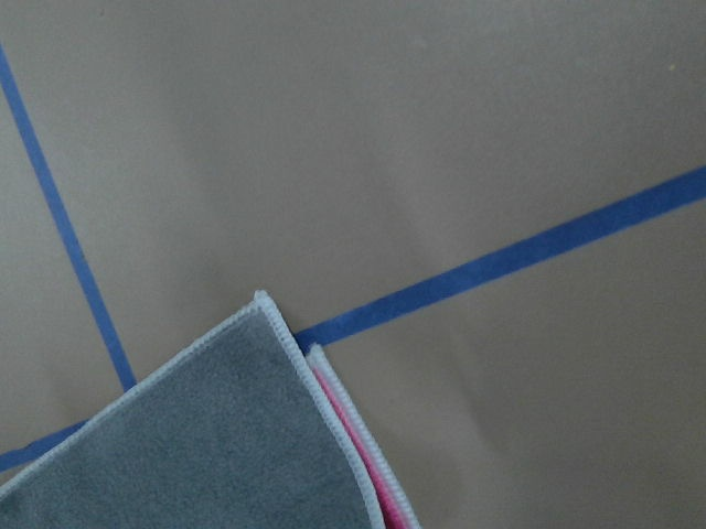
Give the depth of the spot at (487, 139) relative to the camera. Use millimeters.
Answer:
191 millimeters
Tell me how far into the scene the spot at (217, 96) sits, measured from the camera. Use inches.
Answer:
9.1 inches
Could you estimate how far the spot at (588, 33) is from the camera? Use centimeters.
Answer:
17.5 centimeters
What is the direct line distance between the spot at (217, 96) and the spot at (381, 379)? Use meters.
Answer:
0.146 meters
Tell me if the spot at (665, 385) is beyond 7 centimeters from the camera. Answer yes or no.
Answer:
Yes
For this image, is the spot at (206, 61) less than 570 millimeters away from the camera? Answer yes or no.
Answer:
Yes
